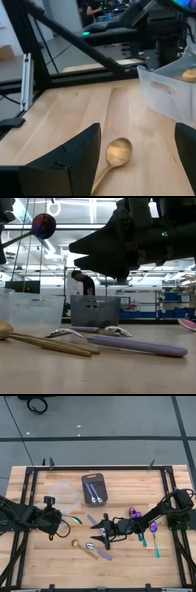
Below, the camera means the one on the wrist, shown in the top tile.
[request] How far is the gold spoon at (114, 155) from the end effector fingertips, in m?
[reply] About 0.141 m.
